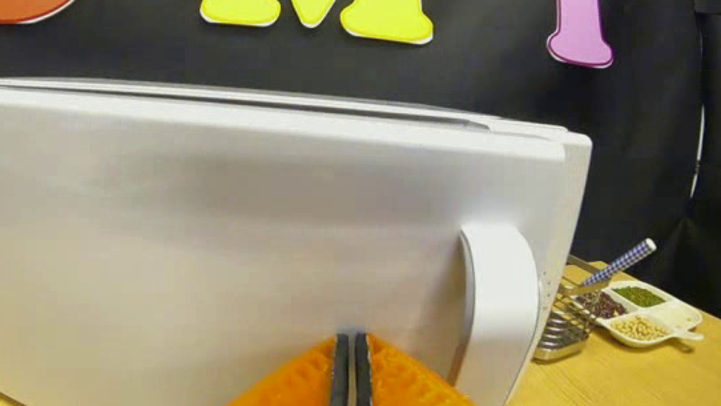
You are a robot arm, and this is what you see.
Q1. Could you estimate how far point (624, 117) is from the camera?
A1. Around 64.7cm

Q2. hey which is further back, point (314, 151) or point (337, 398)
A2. Point (314, 151)

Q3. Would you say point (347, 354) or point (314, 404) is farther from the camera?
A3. Point (347, 354)

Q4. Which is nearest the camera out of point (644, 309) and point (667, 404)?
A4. Point (667, 404)

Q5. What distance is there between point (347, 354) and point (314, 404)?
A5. Around 3.2cm

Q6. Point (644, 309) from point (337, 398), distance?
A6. Around 45.7cm

